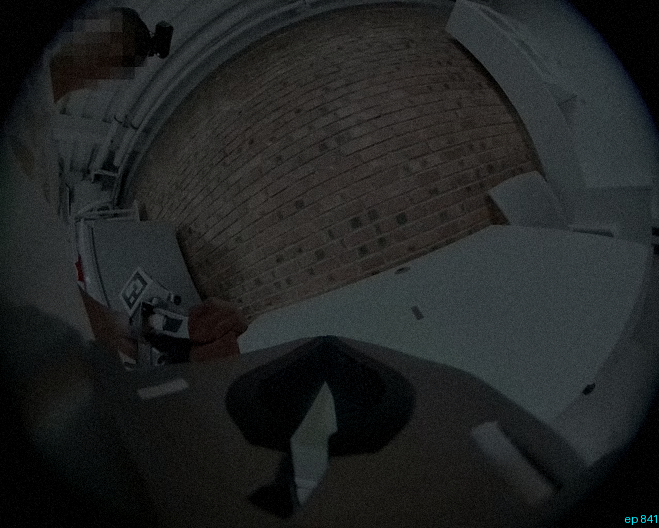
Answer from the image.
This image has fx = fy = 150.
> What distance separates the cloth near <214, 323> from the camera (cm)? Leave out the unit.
18.1
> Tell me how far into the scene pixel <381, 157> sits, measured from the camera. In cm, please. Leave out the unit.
54.8
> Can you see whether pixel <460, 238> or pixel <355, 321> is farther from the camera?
pixel <460, 238>
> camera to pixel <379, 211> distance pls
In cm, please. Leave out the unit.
59.6
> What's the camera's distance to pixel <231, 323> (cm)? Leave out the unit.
19.3
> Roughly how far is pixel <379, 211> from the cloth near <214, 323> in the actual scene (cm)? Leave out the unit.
62.5
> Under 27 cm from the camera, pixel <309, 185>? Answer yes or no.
No.
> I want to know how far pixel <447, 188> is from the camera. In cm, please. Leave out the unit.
52.3
